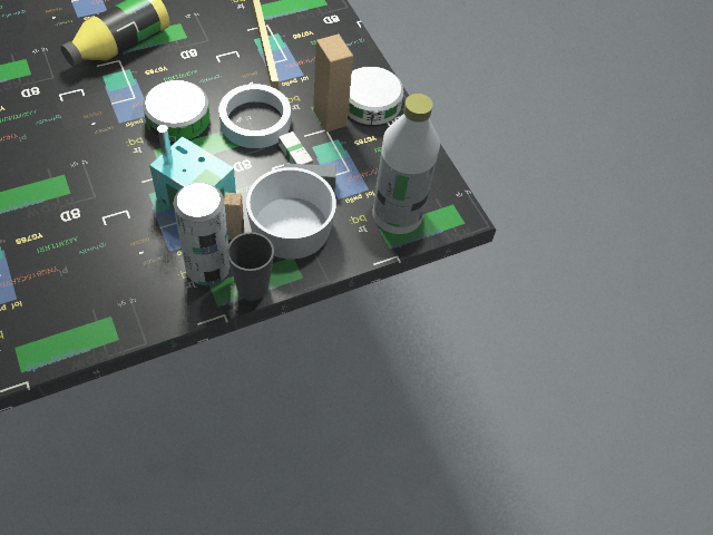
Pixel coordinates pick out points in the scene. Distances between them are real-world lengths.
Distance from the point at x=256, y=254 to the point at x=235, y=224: 0.055 metres
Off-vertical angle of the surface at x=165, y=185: 0°
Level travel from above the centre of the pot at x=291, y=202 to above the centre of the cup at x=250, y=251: 0.100 metres
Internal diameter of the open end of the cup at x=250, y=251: 0.047 metres
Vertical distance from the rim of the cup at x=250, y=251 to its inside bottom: 0.072 metres
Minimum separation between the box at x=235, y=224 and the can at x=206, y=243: 0.020 metres
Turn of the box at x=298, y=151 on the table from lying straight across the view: 60°
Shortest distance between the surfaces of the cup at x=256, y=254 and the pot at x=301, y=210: 0.022 metres
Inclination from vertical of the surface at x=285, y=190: 8°
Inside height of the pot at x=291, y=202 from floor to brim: 0.049 metres
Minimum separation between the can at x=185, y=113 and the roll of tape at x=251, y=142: 0.014 metres
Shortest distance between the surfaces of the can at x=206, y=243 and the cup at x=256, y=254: 0.007 metres
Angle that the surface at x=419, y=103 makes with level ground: 0°
